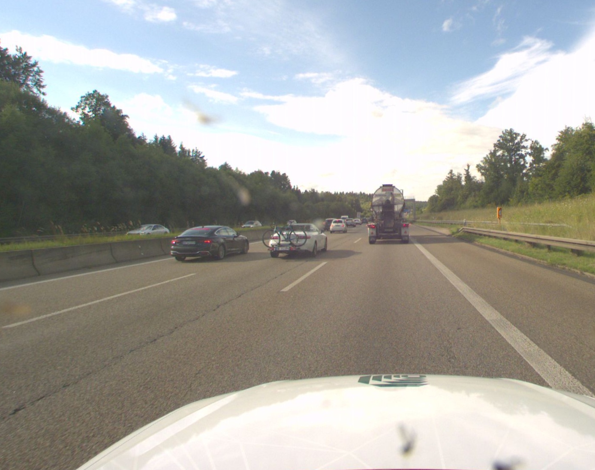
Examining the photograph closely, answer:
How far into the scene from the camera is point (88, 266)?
1658 cm

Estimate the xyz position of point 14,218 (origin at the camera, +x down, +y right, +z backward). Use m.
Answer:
(-1.63, -25.06, -44.98)

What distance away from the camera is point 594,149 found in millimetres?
59703

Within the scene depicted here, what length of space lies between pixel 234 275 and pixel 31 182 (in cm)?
3756

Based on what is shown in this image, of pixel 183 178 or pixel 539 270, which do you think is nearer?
pixel 539 270

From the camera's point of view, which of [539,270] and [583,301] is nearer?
[583,301]

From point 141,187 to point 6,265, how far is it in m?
46.3

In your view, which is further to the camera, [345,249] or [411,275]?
[345,249]

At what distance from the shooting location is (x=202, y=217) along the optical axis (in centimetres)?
7579

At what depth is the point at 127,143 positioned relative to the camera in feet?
194

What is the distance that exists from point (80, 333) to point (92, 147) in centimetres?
5189

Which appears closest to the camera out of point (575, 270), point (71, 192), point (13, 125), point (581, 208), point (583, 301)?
point (583, 301)

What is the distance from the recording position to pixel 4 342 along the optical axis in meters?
6.52

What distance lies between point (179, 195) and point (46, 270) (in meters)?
54.5

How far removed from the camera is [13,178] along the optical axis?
40842 mm

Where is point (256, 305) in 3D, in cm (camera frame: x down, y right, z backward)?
(123, -61, -779)

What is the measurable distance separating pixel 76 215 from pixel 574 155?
256 feet

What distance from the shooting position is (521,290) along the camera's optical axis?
766cm

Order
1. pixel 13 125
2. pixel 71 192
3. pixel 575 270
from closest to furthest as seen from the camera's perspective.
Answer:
pixel 575 270
pixel 13 125
pixel 71 192

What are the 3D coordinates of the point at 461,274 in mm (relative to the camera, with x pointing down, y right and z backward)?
(1034, 4354, -10296)

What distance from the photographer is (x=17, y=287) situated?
12.1 m

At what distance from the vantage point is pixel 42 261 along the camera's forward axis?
1501 cm

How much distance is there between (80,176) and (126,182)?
7298mm
